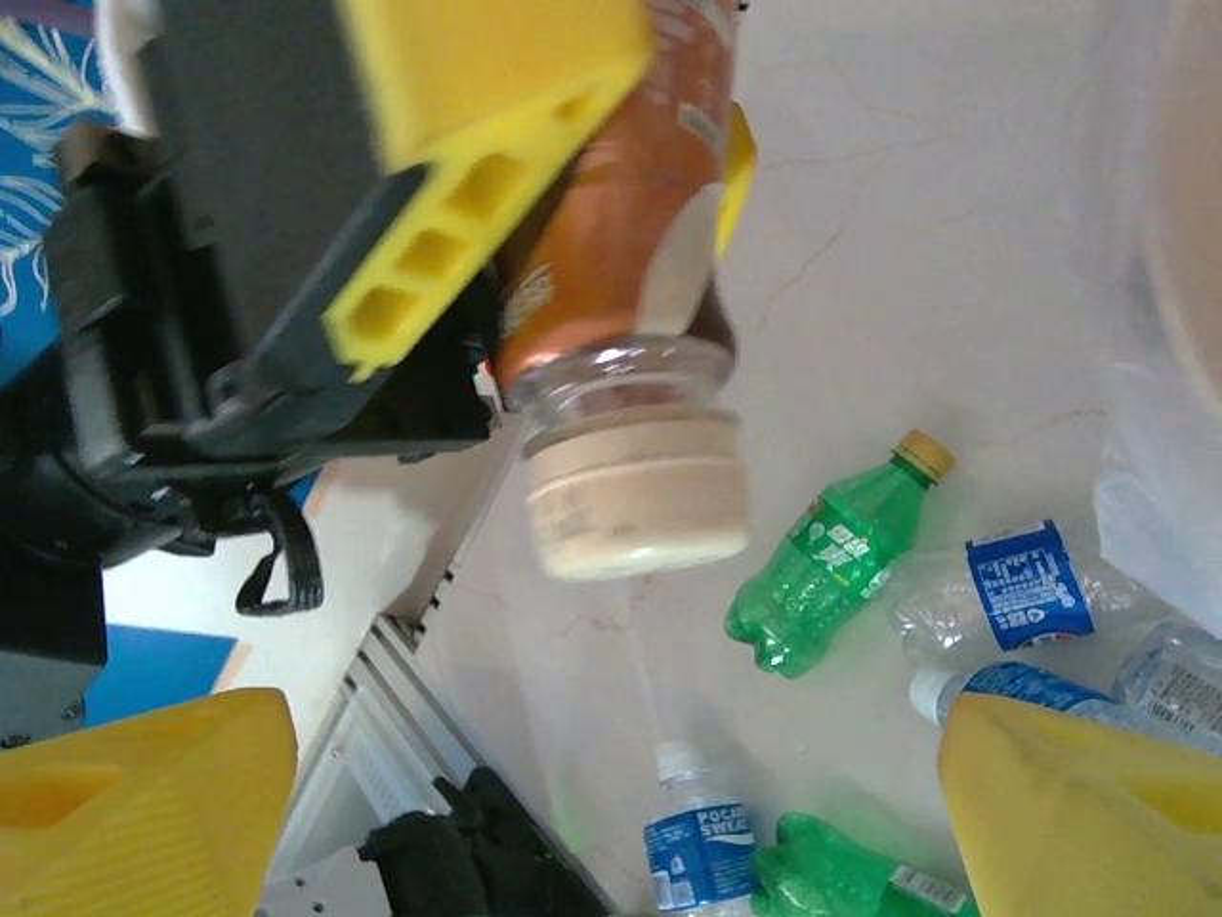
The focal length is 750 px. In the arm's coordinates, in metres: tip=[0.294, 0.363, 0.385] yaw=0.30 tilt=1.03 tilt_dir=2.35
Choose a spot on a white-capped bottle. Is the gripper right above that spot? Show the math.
White-capped bottle: at (1028, 587)
Spot straight below the gripper: (1079, 762)
Error right in the image ≈ 0.002 m
Error up in the image ≈ 0.075 m
Image right, in the arm's axes = (cos(yaw), sin(yaw)) = (cos(0.30), sin(0.30)) = (0.955, 0.296)
Image up, in the arm's axes = (-sin(yaw), cos(yaw)) = (-0.296, 0.955)
Move = error right × image right + error up × image up = 0.002 × (0.955, 0.296) + 0.075 × (-0.296, 0.955) = (-0.020, 0.072) m
Goal = tip + move = (0.294, 0.363) + (-0.020, 0.072) = (0.274, 0.435) m
Distance to move = √((-0.020)² + 0.072²) = 0.075 m
Lined up (within 0.02 m)? 0.075 ≥ 0.02, so no
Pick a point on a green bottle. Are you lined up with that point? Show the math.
Green bottle: at (821, 874)
Spot straight below the gripper: (1079, 762)
Error right in the image ≈ -0.117 m
Error up in the image ≈ -0.052 m
Image right, in the arm's axes = (cos(yaw), sin(yaw)) = (cos(0.30), sin(0.30)) = (0.955, 0.296)
Image up, in the arm's axes = (-sin(yaw), cos(yaw)) = (-0.296, 0.955)
Move = error right × image right + error up × image up = -0.117 × (0.955, 0.296) + (-0.052) × (-0.296, 0.955) = (-0.096, -0.084) m
Goal = tip + move = (0.294, 0.363) + (-0.096, -0.084) = (0.198, 0.279) m
Distance to move = √((-0.096)² + (-0.084)²) = 0.128 m
Lined up (within 0.02 m)? 0.128 ≥ 0.02, so no
